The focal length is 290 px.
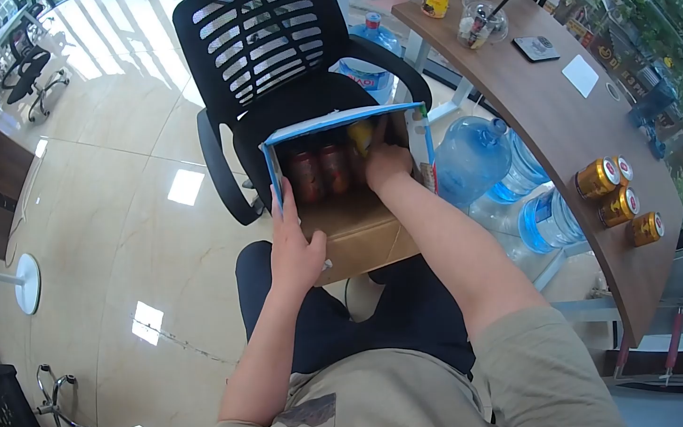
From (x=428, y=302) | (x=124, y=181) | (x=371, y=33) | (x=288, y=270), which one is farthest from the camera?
(x=124, y=181)

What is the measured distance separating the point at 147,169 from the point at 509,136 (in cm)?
166.2

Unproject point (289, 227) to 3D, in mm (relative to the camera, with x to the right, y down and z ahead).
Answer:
(-76, 21, 421)

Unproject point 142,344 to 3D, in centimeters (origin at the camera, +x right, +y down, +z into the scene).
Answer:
(-93.1, 61.8, 102.2)

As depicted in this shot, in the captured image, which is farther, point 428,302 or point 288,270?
point 428,302

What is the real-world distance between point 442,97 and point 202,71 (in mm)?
1192

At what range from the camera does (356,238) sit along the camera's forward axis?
1.524 ft

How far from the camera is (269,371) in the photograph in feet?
1.16

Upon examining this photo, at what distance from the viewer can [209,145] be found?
2.090 ft

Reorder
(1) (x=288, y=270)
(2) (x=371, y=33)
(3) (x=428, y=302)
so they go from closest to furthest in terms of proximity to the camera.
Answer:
(1) (x=288, y=270) < (3) (x=428, y=302) < (2) (x=371, y=33)

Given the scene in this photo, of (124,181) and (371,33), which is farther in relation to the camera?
(124,181)

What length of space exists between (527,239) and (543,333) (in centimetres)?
114.6

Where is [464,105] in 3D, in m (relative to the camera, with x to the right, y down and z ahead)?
(0.631, -0.550, 1.311)

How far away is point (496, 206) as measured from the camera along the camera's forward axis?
47.43 inches

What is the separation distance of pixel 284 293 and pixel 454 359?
0.32 m

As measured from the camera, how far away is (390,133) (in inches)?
22.14

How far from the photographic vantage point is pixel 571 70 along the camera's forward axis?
528mm

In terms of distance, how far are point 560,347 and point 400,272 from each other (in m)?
0.39

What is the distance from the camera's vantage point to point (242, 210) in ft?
2.12

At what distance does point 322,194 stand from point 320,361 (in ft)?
1.14

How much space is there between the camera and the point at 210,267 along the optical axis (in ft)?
3.69

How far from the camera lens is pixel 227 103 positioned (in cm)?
71.2
